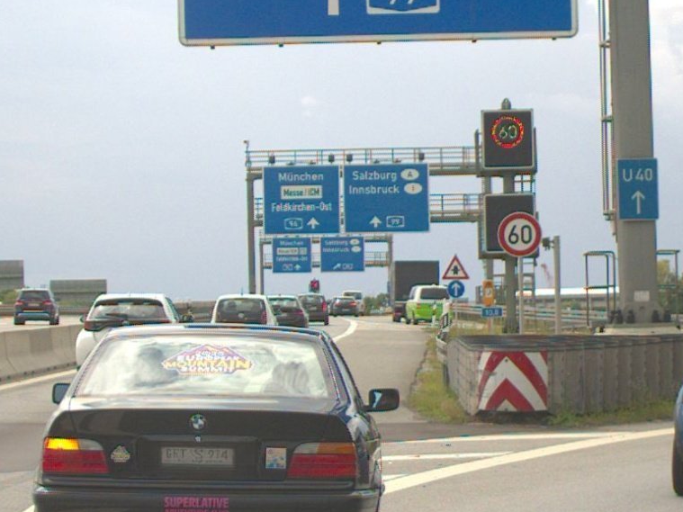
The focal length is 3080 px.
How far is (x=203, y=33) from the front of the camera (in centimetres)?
4425

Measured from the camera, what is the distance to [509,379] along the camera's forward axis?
34.8 meters

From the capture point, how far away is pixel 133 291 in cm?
5096

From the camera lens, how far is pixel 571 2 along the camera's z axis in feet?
146

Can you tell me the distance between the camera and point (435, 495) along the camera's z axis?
76.3ft

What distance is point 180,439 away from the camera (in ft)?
45.7

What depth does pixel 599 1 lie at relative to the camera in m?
44.7

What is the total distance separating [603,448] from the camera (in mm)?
30460

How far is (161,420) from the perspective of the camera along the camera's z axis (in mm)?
13977

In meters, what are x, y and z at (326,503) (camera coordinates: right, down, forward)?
(-0.07, 1.11, 13.90)
